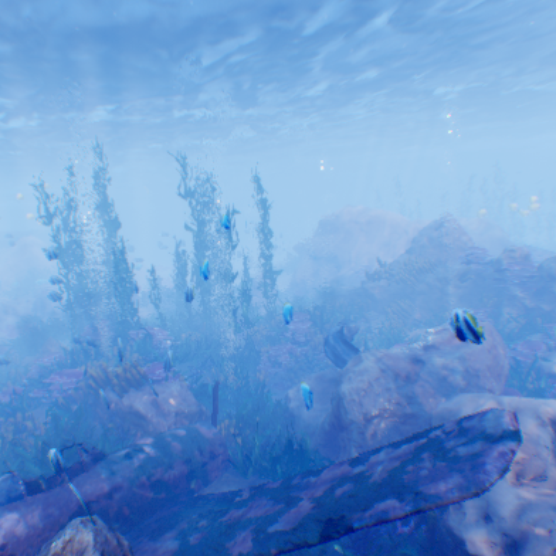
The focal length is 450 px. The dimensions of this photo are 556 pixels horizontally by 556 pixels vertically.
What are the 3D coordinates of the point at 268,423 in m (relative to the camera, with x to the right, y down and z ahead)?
(-0.30, 4.13, 12.66)

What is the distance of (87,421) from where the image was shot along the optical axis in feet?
37.5

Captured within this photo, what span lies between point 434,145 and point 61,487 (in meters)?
64.2

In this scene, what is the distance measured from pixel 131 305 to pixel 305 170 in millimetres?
64287

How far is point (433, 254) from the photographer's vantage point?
20407 millimetres

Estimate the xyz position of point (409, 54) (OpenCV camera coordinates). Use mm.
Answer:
(6382, -11067, 24120)

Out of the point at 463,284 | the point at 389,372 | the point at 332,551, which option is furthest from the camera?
the point at 463,284

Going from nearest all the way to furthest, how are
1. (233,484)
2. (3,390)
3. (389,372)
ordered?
(233,484), (389,372), (3,390)

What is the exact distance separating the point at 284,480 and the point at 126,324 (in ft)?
37.2

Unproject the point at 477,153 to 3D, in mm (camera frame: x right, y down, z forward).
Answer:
(32687, -20413, 81123)

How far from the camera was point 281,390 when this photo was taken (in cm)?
1585

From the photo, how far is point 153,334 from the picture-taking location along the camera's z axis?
1705 centimetres

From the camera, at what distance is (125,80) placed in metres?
22.1

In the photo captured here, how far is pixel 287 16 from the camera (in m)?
17.6

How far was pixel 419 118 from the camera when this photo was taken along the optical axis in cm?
4201

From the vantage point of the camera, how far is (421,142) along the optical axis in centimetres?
5843

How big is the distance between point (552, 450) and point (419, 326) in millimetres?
10948

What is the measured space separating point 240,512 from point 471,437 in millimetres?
3497

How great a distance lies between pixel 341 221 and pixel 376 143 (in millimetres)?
28370

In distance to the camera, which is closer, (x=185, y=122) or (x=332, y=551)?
(x=332, y=551)

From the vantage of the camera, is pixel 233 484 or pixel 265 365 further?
pixel 265 365

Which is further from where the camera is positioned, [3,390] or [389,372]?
[3,390]

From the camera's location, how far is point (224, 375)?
15.2m
